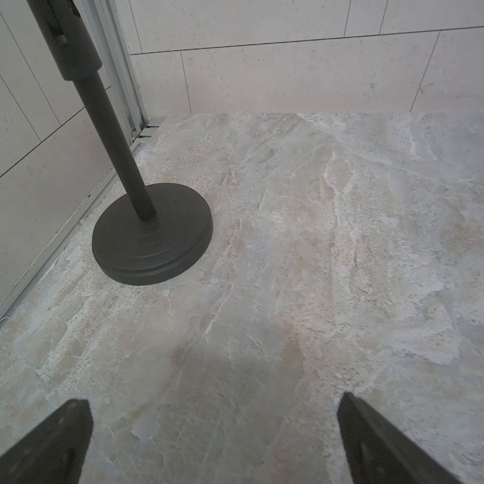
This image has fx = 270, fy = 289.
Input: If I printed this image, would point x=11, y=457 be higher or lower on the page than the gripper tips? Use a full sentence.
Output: Point x=11, y=457 is lower in the image.
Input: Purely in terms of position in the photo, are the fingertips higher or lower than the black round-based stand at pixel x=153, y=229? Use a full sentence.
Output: In the photo, the fingertips appear lower than the black round-based stand at pixel x=153, y=229.
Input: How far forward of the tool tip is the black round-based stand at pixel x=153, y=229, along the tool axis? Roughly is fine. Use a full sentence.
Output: The axial distance from the jaws to the black round-based stand at pixel x=153, y=229 is 0.15 metres.
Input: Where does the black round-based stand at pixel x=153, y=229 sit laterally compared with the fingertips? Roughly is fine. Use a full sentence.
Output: In the left-right direction, the black round-based stand at pixel x=153, y=229 is displaced from the claw by 0.05 metres left.
